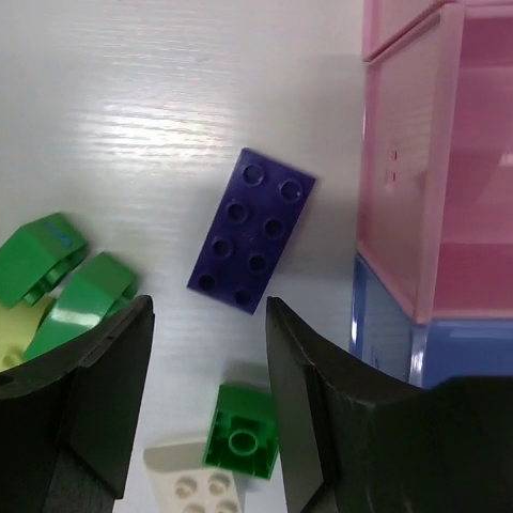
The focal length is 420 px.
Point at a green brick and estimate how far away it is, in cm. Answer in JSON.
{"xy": [242, 442], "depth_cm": 18.5}
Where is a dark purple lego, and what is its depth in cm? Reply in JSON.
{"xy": [265, 195], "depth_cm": 16.6}
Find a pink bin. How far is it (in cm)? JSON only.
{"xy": [457, 229], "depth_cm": 16.8}
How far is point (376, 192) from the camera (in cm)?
14.9
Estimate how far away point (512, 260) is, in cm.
14.9
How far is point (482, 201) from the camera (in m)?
0.16
